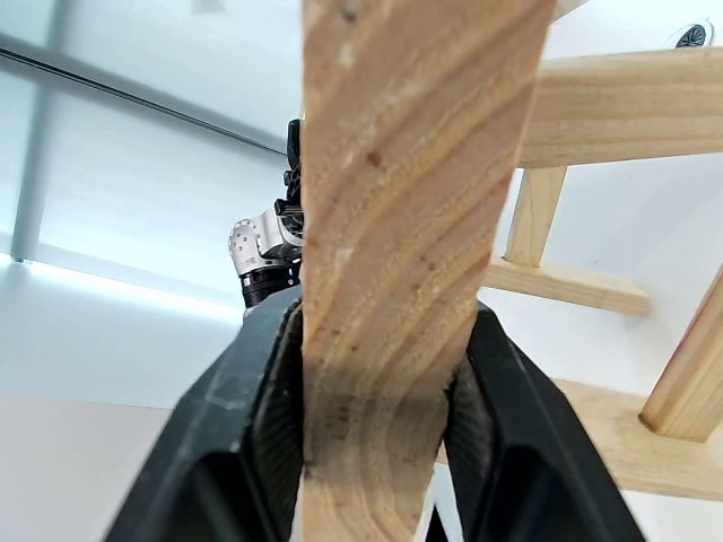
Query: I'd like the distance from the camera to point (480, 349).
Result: ~2.5 inches
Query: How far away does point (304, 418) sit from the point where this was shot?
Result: ~2.7 inches
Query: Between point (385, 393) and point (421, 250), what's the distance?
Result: ~1.1 inches
